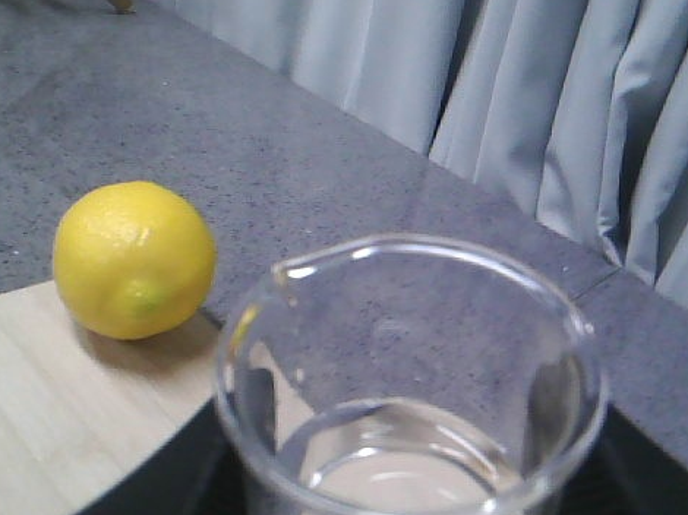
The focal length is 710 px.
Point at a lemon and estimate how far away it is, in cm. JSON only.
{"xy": [133, 253], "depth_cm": 28.6}
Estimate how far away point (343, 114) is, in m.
0.69
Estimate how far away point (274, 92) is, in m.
0.69
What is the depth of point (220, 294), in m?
0.40
